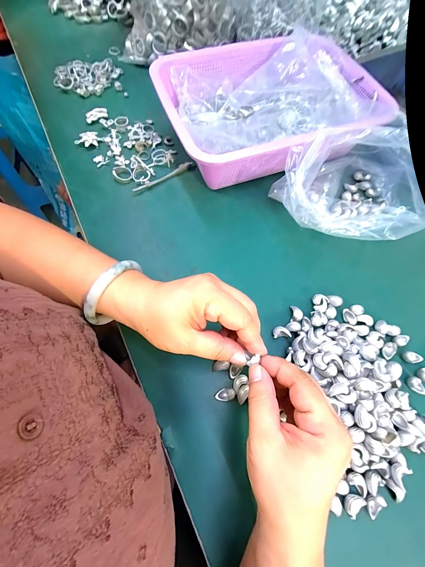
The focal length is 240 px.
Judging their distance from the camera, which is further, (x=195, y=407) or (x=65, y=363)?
(x=195, y=407)

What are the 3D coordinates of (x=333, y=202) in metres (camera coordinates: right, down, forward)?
(0.178, -0.120, 0.360)

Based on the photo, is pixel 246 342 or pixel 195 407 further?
pixel 195 407

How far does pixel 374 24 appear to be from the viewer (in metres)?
0.509

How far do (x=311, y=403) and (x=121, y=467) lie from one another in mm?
127

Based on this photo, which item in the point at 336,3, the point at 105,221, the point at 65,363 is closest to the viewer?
the point at 65,363

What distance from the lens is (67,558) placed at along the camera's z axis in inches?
4.36

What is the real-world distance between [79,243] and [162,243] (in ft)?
0.360

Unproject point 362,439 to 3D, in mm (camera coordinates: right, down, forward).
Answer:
(135, 140, 219)

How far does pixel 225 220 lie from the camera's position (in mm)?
350

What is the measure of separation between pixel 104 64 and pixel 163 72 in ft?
0.636

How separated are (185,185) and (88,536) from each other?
0.369 m

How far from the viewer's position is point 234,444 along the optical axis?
0.240 m

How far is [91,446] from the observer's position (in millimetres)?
145

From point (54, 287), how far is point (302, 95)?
418mm

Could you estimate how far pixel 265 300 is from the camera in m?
0.304

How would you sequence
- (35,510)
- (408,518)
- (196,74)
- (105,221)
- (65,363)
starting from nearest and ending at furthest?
(35,510), (65,363), (408,518), (105,221), (196,74)

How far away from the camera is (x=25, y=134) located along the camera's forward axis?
0.656 m

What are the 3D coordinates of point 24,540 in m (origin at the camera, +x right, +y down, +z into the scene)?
(-0.083, 0.113, 0.108)

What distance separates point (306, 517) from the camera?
0.147m

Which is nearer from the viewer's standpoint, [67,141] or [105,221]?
[105,221]

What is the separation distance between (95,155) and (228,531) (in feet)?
1.620

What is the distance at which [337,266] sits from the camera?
326mm
